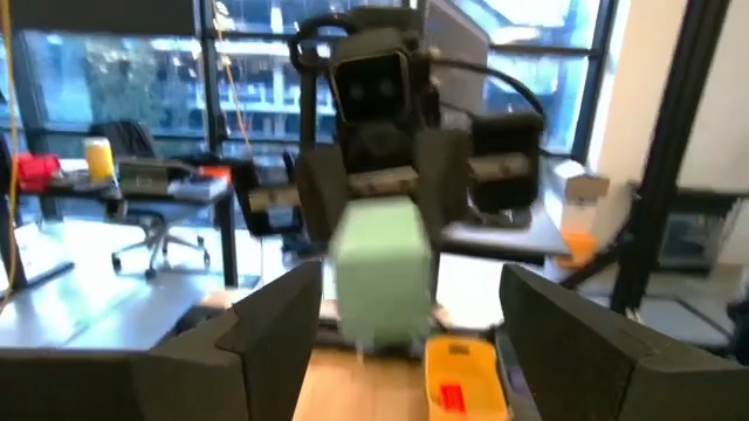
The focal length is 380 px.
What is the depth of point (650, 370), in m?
0.054
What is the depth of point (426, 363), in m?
0.560
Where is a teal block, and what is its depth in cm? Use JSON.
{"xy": [372, 259], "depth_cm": 12.3}
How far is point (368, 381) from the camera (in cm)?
58.0
